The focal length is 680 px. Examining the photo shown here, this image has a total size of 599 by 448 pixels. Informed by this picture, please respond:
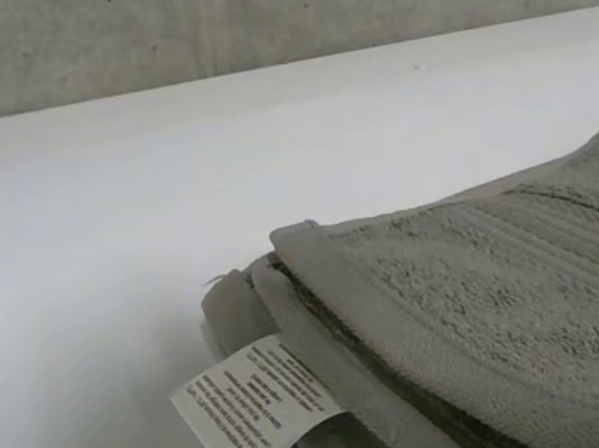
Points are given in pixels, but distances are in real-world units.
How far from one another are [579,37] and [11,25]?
53.5cm

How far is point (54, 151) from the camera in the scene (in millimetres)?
511

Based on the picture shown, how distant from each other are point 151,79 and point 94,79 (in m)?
0.051

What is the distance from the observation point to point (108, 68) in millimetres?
658

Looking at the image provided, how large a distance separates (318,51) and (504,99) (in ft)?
0.919

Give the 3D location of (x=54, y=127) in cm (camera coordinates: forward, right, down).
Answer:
(57.8, -19.5, -7.9)

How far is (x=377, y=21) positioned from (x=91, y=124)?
0.332 meters

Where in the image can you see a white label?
[257, 410]

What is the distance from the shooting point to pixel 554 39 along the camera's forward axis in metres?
0.660

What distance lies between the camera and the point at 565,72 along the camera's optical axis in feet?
1.799

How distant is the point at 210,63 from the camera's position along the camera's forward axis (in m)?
0.688

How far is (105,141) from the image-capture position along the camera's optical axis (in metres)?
0.514

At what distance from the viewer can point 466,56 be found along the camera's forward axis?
0.626 m

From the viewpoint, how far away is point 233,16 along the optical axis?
2.229 ft

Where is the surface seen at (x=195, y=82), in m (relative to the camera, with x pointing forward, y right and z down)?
(0.657, -0.097, -0.135)
